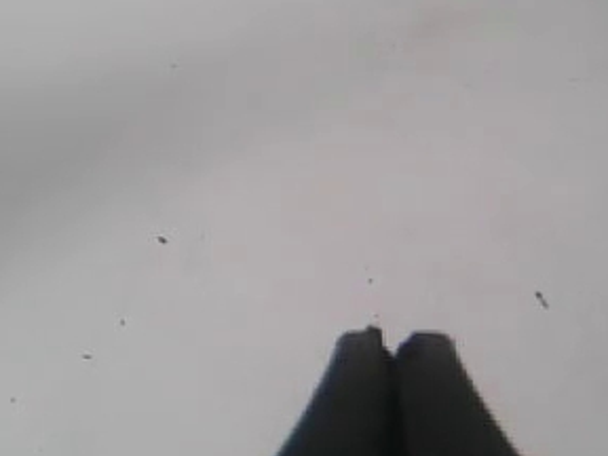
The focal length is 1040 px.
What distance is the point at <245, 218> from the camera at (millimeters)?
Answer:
410 millimeters.
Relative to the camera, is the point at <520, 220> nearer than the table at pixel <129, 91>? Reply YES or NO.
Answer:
YES
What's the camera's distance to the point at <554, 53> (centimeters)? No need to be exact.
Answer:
I'd say 48 centimeters.
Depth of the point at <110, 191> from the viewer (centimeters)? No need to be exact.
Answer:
43 centimeters from the camera.
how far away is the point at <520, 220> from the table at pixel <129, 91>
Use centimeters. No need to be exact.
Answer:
approx 20 centimeters
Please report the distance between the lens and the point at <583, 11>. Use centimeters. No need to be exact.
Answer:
50 centimeters from the camera.
